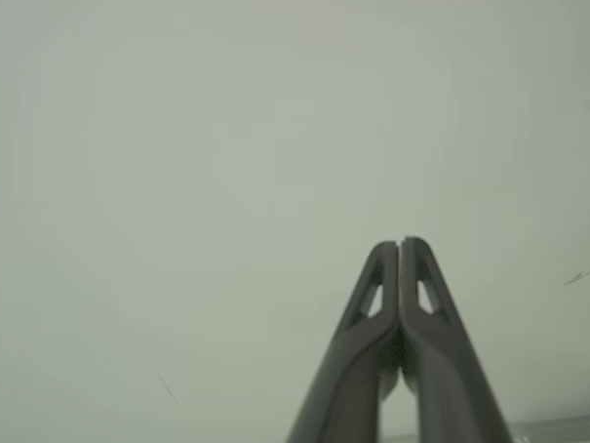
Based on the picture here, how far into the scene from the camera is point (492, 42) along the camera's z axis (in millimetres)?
483

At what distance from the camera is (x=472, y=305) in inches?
26.74

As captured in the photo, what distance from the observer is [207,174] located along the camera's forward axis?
0.586 metres

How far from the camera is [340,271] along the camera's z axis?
2.148 ft

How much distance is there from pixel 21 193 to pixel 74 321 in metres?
0.199

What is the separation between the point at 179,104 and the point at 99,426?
0.582 meters

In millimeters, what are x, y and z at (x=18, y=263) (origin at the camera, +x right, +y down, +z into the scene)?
(-345, 54, 665)

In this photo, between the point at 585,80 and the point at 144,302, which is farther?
the point at 144,302

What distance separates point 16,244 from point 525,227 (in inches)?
25.34

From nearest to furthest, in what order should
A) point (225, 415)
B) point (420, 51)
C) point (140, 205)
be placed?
1. point (420, 51)
2. point (140, 205)
3. point (225, 415)

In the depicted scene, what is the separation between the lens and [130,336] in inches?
28.64

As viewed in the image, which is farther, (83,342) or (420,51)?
(83,342)

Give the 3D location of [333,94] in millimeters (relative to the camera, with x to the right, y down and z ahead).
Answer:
(42, -136, 524)

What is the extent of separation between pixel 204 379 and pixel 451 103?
0.547m

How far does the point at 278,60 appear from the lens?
51.0cm

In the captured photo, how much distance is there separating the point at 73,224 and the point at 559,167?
596 millimetres

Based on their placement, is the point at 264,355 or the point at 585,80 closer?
the point at 585,80

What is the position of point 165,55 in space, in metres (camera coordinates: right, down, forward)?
(-0.127, -0.166, 0.516)

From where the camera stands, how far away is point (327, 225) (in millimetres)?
616

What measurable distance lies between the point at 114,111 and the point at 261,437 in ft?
1.933

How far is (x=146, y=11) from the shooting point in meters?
0.494

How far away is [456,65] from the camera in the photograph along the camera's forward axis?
1.639ft

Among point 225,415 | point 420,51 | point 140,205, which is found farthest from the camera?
point 225,415
